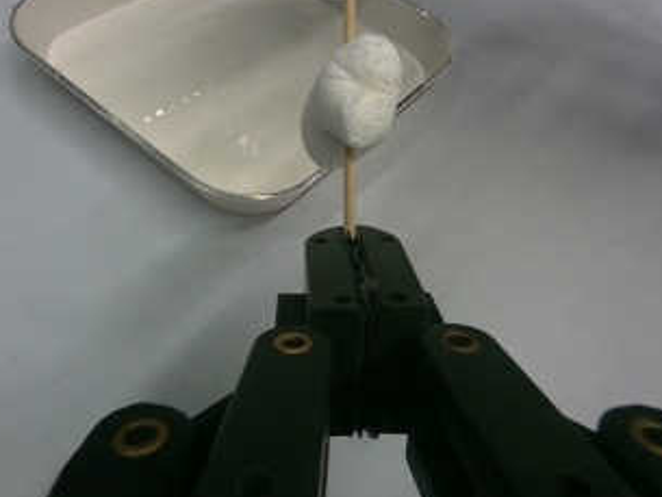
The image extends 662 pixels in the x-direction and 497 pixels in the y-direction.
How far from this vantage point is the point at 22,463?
12.0 cm

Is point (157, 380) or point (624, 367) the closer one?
point (157, 380)

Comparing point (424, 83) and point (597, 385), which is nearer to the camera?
point (597, 385)

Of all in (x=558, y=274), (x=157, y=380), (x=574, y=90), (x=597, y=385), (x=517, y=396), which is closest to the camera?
(x=517, y=396)

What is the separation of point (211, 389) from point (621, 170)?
0.20 m

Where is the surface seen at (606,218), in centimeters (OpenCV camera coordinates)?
(11.5, -1.3, 20.4)

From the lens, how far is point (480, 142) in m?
0.22

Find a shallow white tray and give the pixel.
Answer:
(118,120)

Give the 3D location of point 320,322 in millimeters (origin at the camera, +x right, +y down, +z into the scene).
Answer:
(-2, 12, 79)

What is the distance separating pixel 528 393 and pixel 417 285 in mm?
28

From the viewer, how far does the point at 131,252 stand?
0.16 meters

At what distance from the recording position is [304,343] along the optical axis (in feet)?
0.24

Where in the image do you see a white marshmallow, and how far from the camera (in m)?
(354, 92), 0.093 m

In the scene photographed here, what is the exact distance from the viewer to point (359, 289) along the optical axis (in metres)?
0.09

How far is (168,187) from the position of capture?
175 millimetres

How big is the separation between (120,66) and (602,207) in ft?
0.71

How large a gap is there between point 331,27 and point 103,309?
17.9 centimetres

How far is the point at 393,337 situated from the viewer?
0.263 ft

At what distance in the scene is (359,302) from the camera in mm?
82

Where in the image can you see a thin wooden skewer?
[348,192]
